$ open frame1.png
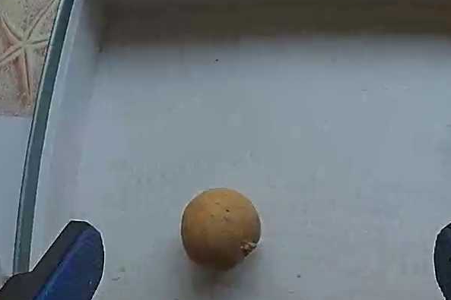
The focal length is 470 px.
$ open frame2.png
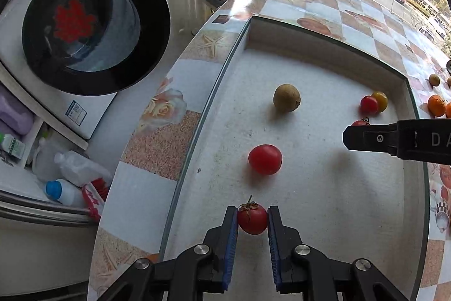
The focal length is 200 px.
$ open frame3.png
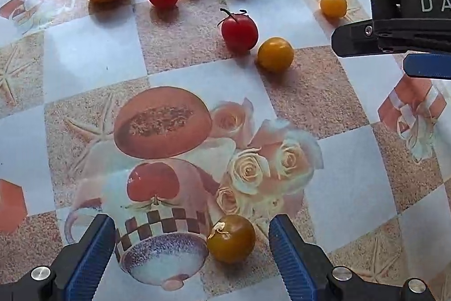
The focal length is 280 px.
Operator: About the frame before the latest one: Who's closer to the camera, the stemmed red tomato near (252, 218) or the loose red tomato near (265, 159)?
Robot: The stemmed red tomato.
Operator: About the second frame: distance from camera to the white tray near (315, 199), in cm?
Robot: 14.8 cm.
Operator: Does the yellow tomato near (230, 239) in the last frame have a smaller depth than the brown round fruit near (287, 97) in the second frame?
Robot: Yes.
